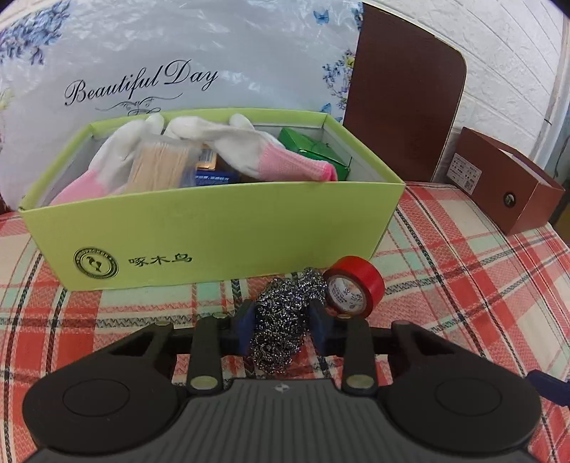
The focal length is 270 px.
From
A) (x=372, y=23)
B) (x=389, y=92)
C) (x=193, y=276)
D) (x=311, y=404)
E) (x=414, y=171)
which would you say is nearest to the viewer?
(x=311, y=404)

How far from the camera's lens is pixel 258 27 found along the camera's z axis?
0.199 meters

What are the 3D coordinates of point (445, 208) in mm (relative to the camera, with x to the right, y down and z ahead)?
(238, -48, 330)

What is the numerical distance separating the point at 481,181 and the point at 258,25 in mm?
405

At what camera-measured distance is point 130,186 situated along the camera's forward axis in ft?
0.539

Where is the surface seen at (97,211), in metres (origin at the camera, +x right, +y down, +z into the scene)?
(-0.107, -0.017, 0.126)

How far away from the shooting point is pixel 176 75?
211 mm

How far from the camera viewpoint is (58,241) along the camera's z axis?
130 millimetres

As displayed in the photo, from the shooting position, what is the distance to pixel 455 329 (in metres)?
0.196

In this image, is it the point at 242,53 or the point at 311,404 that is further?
the point at 242,53

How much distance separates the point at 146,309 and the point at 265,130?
0.216 m

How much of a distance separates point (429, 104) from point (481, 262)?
232 mm

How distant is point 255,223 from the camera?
165 millimetres

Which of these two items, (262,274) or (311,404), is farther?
(262,274)

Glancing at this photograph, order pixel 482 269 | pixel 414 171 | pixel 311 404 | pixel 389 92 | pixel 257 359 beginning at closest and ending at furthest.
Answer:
pixel 311 404 → pixel 257 359 → pixel 482 269 → pixel 389 92 → pixel 414 171

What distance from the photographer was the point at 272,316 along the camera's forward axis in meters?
0.142

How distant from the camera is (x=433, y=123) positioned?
32.9cm

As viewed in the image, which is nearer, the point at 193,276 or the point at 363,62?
the point at 193,276

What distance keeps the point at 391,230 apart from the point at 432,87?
0.746 ft

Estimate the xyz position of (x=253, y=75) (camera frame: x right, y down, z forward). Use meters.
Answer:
(-0.029, -0.171, 0.235)

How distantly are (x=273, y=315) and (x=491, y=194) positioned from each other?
41.4 cm

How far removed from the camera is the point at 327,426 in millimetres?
46

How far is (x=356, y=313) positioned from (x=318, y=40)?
271 millimetres
